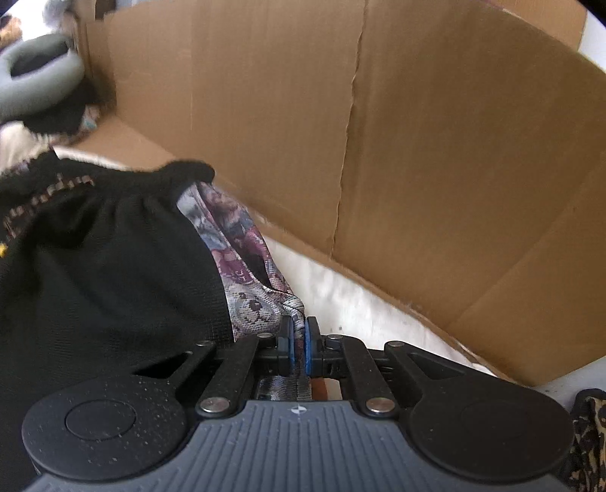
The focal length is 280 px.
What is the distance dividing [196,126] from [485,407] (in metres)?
0.336

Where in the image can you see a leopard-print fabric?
(587, 435)

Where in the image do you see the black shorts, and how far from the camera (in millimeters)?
[102, 265], 145 millimeters

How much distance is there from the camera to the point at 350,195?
0.654 feet

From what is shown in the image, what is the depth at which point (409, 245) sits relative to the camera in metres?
0.191

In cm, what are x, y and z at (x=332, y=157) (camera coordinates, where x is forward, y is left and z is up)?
(19.1, -2.2, 7.1)

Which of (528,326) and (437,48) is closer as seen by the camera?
(437,48)

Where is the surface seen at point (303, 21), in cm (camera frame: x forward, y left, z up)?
(13.8, -0.1, 15.6)

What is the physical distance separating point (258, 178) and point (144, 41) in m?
0.289

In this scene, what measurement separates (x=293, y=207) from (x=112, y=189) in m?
0.164

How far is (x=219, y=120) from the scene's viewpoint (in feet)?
0.819

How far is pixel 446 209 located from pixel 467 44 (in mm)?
100

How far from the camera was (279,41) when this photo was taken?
159 millimetres

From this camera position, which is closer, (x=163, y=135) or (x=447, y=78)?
(x=447, y=78)

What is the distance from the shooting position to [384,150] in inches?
6.36

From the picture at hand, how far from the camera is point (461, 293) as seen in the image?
0.595ft

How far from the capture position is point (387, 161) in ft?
0.541

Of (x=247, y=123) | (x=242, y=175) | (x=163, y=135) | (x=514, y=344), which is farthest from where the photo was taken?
(x=163, y=135)

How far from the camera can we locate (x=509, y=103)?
94 mm
